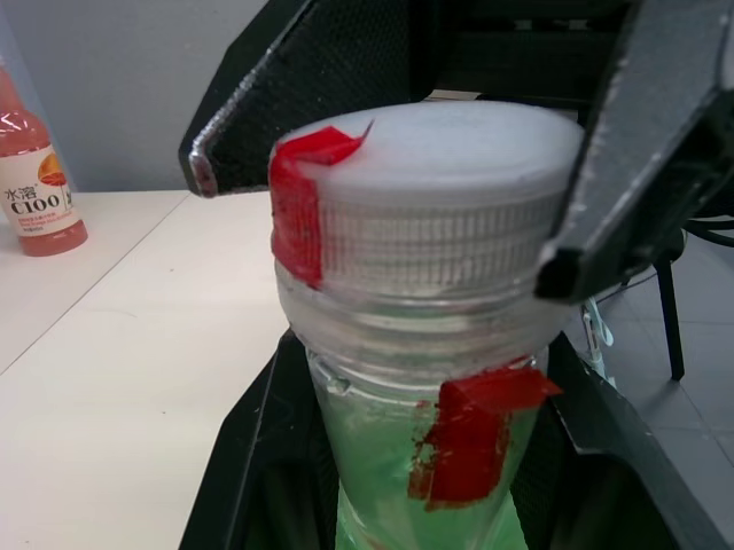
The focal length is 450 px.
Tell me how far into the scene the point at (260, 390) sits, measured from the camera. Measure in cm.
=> About 6.5 cm.
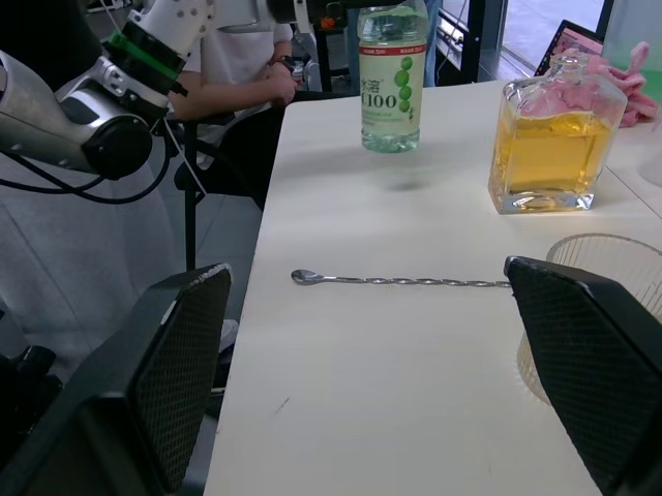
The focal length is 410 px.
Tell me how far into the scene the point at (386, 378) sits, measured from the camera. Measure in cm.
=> About 28.3 cm.
